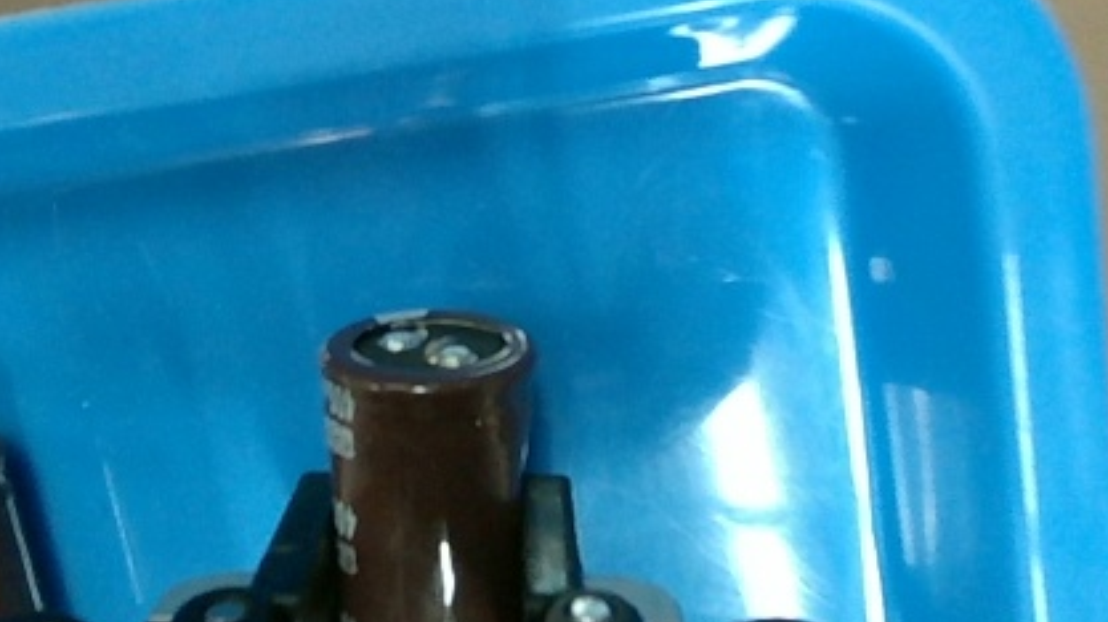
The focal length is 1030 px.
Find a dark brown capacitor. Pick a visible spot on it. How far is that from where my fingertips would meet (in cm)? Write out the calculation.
Where the fingertips would meet: at (432, 571), depth ≈ 16.4 cm
Dark brown capacitor: at (426, 556), depth ≈ 13.2 cm
Ahead = object depth − fingertip depth = 13.2 − 16.4 = -3.2 cm
Right of the fingertips ≈ 0.1 cm
Down from the fingertips ≈ -1.4 cm
Total distance = √(ahead² + right² + down²) = √((-3.2)² + 0.1² + (-1.4)²) = 3.5 cm
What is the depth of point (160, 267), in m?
0.165
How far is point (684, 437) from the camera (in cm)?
16.5
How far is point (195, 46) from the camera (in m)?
0.130
